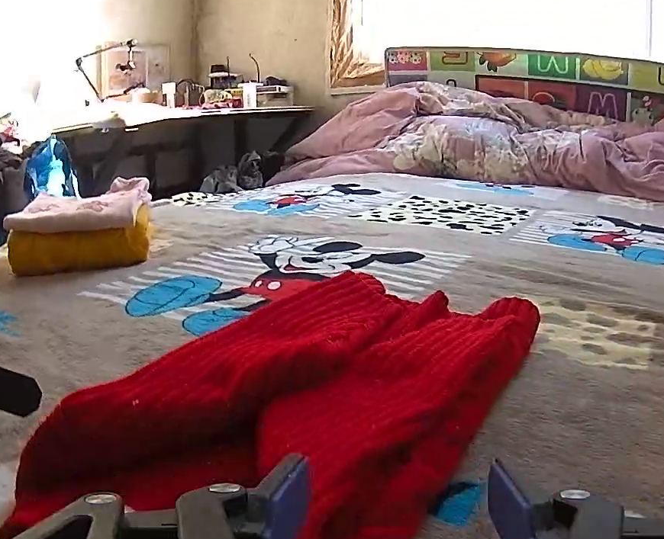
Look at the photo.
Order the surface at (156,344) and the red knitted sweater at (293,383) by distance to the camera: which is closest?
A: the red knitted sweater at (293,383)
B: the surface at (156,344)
A: the red knitted sweater at (293,383)
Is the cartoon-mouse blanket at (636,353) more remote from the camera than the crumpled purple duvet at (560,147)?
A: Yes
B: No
B: No
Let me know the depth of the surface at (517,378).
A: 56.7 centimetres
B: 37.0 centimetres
B: 37.0 centimetres
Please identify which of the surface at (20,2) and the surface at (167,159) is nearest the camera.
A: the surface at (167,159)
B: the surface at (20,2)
B: the surface at (20,2)
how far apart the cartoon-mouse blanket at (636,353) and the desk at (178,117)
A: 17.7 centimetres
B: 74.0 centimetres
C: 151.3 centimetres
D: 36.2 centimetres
C: 151.3 centimetres
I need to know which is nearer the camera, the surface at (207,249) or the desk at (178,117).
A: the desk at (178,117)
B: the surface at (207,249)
B: the surface at (207,249)
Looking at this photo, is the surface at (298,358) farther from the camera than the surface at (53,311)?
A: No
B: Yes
A: No
